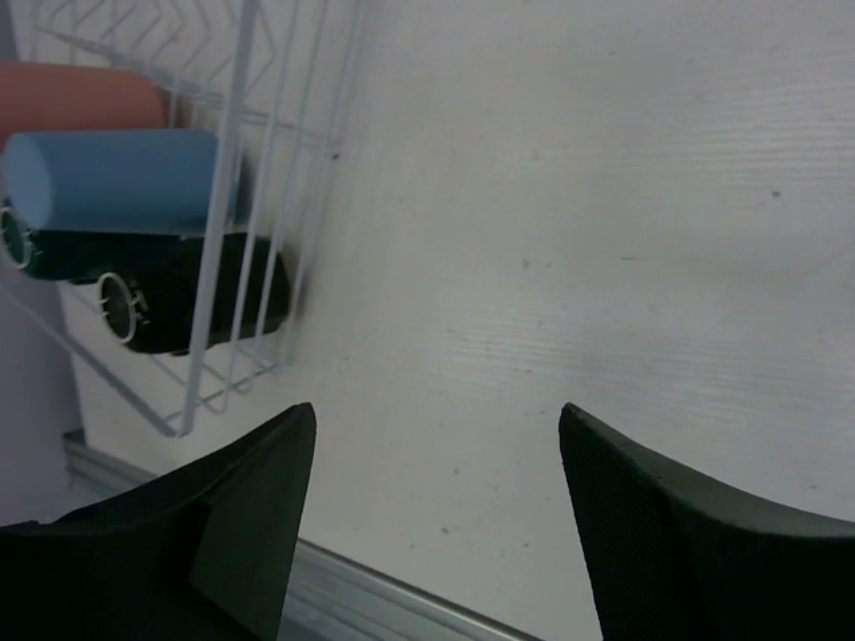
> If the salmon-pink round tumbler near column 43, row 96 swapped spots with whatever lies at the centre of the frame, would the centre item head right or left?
left
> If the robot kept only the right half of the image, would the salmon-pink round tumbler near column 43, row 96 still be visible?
no
